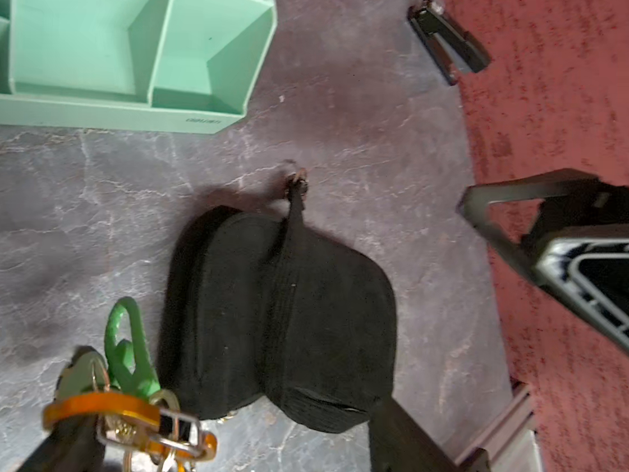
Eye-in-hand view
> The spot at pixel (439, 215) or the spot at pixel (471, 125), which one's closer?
spot at pixel (439, 215)
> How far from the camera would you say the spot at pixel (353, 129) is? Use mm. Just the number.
472
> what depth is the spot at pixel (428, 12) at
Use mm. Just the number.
599
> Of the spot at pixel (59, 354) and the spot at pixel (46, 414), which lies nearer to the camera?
spot at pixel (46, 414)
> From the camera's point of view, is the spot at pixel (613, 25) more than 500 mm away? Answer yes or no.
yes
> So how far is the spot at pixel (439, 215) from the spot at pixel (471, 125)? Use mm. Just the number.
259
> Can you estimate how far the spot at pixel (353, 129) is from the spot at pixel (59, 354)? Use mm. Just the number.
380
